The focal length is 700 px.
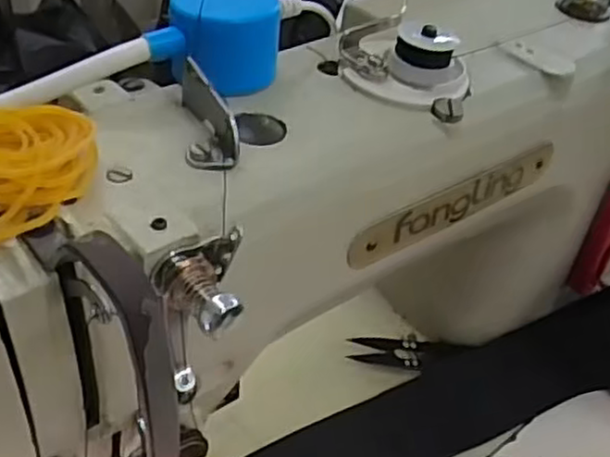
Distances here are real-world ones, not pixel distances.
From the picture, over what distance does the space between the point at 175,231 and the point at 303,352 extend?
0.26 metres

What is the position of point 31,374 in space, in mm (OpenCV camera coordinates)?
(-75, 40, 193)

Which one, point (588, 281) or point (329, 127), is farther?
point (588, 281)

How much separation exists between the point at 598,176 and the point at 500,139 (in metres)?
0.12

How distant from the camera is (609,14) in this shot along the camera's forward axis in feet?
1.19

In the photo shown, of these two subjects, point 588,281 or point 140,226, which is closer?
point 140,226

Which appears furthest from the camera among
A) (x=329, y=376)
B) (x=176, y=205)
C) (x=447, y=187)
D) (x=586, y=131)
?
(x=329, y=376)

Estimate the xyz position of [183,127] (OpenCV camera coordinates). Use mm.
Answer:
(-42, -35, 240)

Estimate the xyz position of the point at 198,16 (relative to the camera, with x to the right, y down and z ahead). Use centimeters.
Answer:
(-3.7, -7.4, 24.2)

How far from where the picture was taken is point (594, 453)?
1.405ft

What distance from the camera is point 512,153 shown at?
11.84 inches

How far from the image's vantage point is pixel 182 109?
0.25 meters

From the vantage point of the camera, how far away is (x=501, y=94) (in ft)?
0.95

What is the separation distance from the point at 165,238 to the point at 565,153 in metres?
0.22

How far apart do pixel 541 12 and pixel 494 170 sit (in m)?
0.10

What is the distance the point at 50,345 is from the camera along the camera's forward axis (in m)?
0.19

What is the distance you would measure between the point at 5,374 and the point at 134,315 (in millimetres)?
55

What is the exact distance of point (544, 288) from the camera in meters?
0.45

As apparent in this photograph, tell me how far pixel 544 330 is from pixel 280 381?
6.35 inches

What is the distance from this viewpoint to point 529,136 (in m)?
0.30

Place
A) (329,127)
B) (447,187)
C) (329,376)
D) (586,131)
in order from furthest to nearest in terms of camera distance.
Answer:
(329,376)
(586,131)
(447,187)
(329,127)

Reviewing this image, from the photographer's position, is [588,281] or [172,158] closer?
[172,158]

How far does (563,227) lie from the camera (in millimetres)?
400
